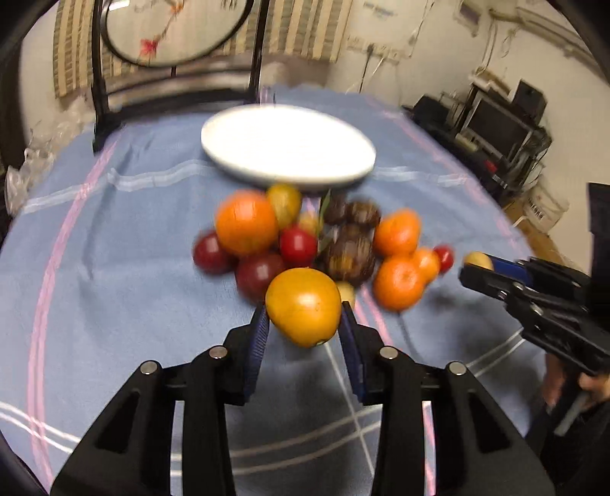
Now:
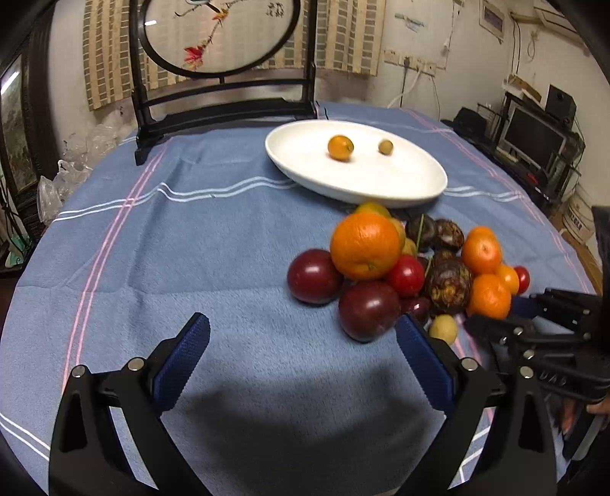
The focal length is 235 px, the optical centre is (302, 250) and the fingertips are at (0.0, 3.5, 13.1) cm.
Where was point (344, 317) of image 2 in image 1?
[238, 284]
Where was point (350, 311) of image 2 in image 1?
[242, 278]
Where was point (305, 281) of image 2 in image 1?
[206, 255]
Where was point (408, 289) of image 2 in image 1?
[296, 261]
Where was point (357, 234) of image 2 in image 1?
[233, 215]
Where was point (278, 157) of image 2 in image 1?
[208, 144]
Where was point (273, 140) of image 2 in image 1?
[209, 129]
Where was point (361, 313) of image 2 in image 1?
[250, 280]
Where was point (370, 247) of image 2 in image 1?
[245, 226]
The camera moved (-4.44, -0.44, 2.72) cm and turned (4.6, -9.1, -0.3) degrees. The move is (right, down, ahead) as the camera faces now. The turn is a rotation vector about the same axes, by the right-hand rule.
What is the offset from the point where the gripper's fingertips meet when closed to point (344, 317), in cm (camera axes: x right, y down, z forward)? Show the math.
In image 1: (238, 284)
Lens distortion: small
With the camera's turn undone = (238, 284) rotated by (-4.6, 9.1, 0.3) degrees = (276, 302)
Disparity in x = 276 - 344 = -68 px
Pixels from centre = 276 - 302 = -26 px
Depth = (focal length * move right - pixels from centre * move ahead) / disparity = (235 * (-4.44) - (-26) * 2.72) / (-68) = (-1043.4 - (-70.72)) / (-68) = -972.68 / (-68) = 14.3 cm
Right of the camera: about 2.6 cm
Down from the camera: about 4.2 cm
Offset = (right, down, depth) - fingertips = (2.6, 4.2, 14.3) - (0.0, 3.5, 13.1) = (2.6, 0.7, 1.2) cm
Is that point where the fingertips would close? maybe
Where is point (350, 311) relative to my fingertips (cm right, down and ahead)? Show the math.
In image 1: (242, 278)
Lens distortion: small
With the camera's turn undone = (242, 278) rotated by (-4.6, 9.1, 0.3) degrees = (280, 296)
Disparity in x = 280 - 350 = -70 px
Pixels from centre = 280 - 302 = -22 px
Depth = (focal length * move right - pixels from centre * move ahead) / disparity = (235 * (-4.44) - (-22) * 2.72) / (-70) = (-1043.4 - (-59.84)) / (-70) = -983.56 / (-70) = 14.1 cm
Right of the camera: about 3.0 cm
Down from the camera: about 3.7 cm
Offset = (right, down, depth) - fingertips = (3.0, 3.7, 14.1) - (0.0, 3.5, 13.1) = (3.0, 0.2, 1.0) cm
Is that point where the fingertips would close? maybe
